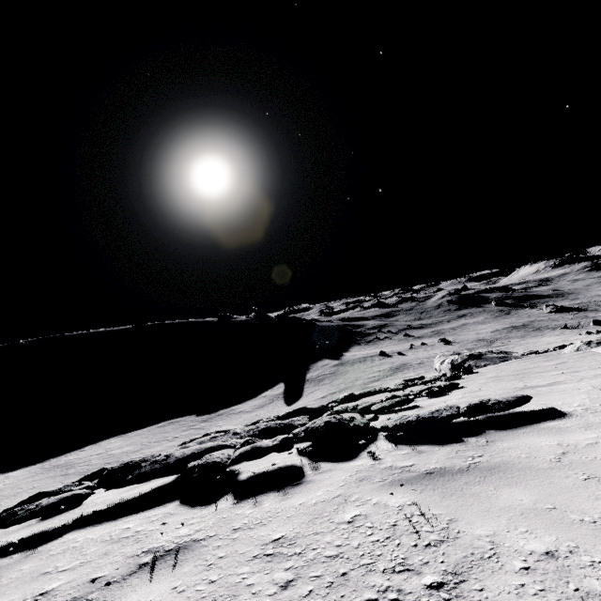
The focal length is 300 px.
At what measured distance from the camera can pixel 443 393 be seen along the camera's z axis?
8.93 m

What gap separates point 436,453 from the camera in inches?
132

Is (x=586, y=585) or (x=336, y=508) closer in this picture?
(x=586, y=585)

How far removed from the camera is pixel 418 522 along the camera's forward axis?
6.68ft

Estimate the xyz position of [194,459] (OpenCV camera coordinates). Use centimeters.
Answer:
(-166, 250, 473)

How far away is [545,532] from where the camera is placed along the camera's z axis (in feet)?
5.57

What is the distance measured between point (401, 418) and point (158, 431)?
2016 inches

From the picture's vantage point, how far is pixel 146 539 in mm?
2781

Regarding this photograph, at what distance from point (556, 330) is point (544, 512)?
82.2 meters

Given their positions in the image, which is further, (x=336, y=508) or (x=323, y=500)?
(x=323, y=500)

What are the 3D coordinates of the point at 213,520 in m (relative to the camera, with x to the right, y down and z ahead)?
(-0.82, 2.07, 2.82)

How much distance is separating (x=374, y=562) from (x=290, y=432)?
5.61m

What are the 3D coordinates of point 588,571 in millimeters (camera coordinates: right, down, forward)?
(1344, 1265, 1403)

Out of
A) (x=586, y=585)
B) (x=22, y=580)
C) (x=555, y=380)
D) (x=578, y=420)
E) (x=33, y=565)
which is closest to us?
(x=586, y=585)

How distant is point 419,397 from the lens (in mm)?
9586

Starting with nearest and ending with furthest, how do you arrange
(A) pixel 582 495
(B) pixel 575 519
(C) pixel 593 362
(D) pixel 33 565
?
1. (B) pixel 575 519
2. (A) pixel 582 495
3. (D) pixel 33 565
4. (C) pixel 593 362

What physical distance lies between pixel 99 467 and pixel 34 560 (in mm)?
39436

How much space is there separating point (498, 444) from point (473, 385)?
7042 millimetres

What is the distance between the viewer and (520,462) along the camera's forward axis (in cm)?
270

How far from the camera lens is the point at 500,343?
186 ft

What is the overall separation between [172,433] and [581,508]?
49.7m

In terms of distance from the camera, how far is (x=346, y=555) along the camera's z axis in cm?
182

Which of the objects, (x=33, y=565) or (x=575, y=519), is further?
(x=33, y=565)
